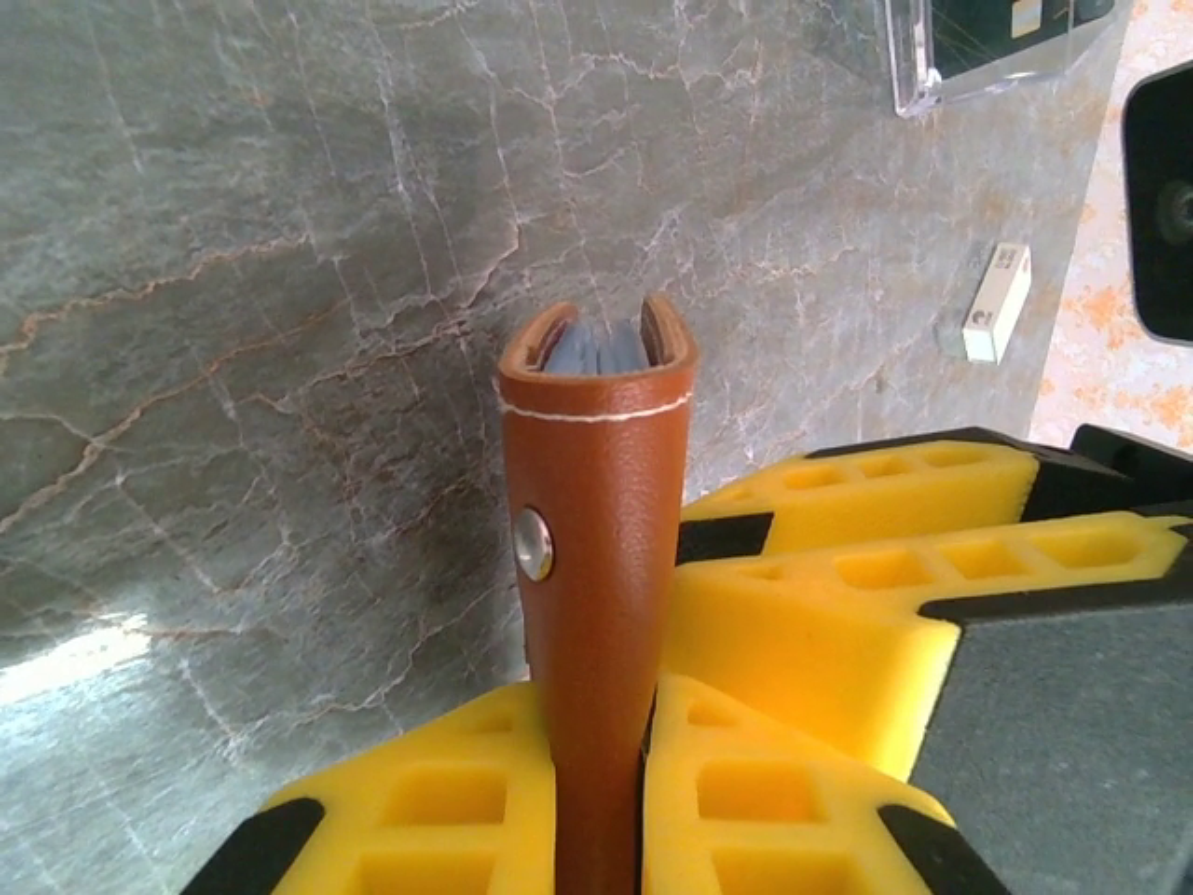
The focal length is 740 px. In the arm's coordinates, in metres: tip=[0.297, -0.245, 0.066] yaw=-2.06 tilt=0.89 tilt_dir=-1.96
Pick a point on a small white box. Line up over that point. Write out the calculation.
Small white box: pixel (1003, 288)
Where the gripper would land: (355, 583)
Error right in the picture ≈ 0.360 m
Error up in the picture ≈ 0.004 m
Picture right, in the arm's axes = (cos(yaw), sin(yaw)) = (cos(-2.06), sin(-2.06)) = (-0.470, -0.883)
Picture up, in the arm's axes = (-sin(yaw), cos(yaw)) = (0.883, -0.470)
Move = error right × picture right + error up × picture up = 0.360 × (-0.470, -0.883) + 0.004 × (0.883, -0.470) = (-0.166, -0.320) m
Goal = tip + move = (0.297, -0.245) + (-0.166, -0.320) = (0.131, -0.565) m
Distance to move = √((-0.166)² + (-0.320)²) = 0.360 m
Already lined up (within 0.02 m)? 0.360 ≥ 0.02, so no
